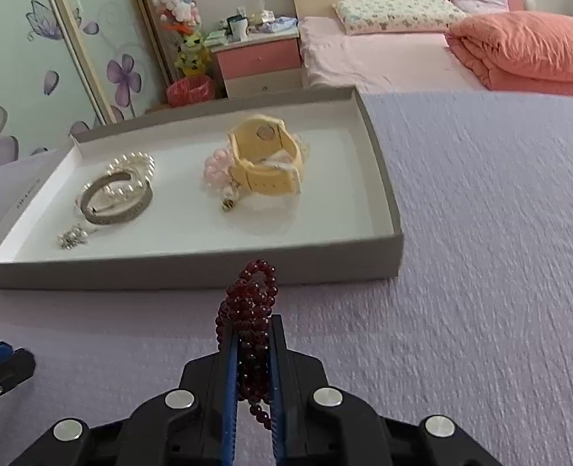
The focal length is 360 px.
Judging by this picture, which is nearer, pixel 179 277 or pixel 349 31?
pixel 179 277

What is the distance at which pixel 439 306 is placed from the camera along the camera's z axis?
0.185m

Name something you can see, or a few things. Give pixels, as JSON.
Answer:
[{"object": "dark red bead bracelet", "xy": [251, 320]}]

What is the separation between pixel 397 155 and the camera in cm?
29.0

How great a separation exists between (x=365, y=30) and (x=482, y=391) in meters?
1.721

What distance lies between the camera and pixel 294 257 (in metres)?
0.189

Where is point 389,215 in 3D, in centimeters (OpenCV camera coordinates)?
(6.3, -1.1, 21.6)

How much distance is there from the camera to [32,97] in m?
0.971

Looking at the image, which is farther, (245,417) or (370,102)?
(370,102)

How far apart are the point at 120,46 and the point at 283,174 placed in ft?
5.846

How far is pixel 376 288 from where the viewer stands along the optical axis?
0.657 ft

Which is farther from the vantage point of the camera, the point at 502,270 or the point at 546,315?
the point at 502,270

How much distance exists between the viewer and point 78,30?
3.781ft

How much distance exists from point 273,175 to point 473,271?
142mm

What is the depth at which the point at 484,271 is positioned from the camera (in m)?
0.195

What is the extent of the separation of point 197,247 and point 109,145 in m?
0.216

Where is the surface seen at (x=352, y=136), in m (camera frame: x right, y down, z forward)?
(0.059, -0.085, 0.312)

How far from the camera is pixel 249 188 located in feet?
0.833
